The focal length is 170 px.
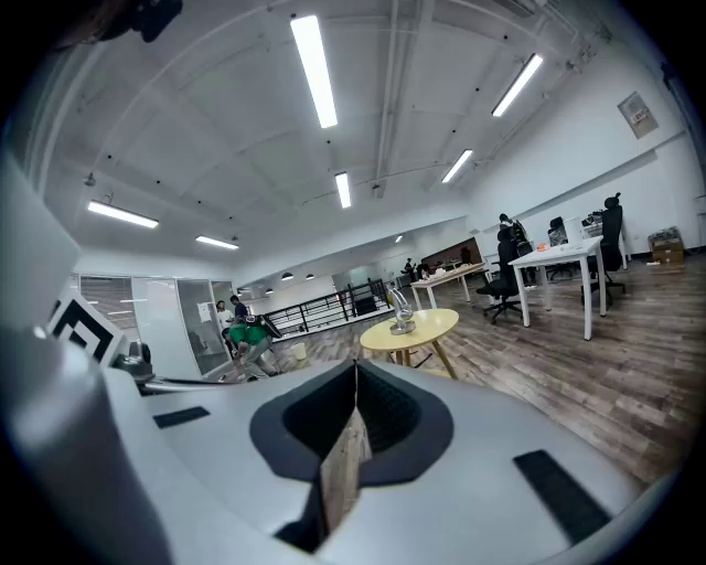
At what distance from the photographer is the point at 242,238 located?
4821mm

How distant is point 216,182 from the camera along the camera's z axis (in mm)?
2534

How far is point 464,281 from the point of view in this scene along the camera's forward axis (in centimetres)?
309.1

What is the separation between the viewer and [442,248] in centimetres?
565.6

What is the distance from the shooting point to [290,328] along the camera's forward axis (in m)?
5.344

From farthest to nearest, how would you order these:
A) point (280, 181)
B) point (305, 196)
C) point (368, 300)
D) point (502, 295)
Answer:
1. point (368, 300)
2. point (305, 196)
3. point (280, 181)
4. point (502, 295)

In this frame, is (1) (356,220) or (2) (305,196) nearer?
(2) (305,196)

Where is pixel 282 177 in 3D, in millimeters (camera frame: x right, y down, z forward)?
(-1564, -2198, 3158)

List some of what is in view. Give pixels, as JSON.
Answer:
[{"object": "lamp", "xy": [402, 309]}]

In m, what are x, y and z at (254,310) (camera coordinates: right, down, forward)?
(-3.694, 1.201, 5.555)

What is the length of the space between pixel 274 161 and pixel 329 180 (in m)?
1.397

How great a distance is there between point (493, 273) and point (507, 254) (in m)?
3.055

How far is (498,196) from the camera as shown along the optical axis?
3.352m

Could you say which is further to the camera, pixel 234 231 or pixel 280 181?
pixel 234 231

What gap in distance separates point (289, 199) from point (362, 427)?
4.707 m

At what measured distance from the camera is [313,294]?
5.663 metres

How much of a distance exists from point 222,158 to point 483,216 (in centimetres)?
647.1

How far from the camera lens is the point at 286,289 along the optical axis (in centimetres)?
567.2
